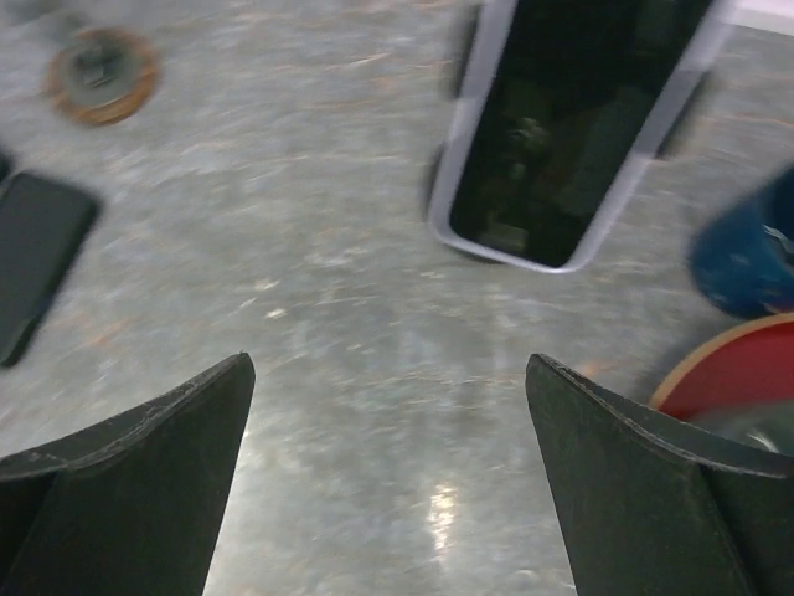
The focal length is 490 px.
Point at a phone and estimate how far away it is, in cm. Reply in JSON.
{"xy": [571, 124], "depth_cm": 18.9}
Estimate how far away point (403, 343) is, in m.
0.355
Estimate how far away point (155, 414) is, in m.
0.096
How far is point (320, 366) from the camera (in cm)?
35.2
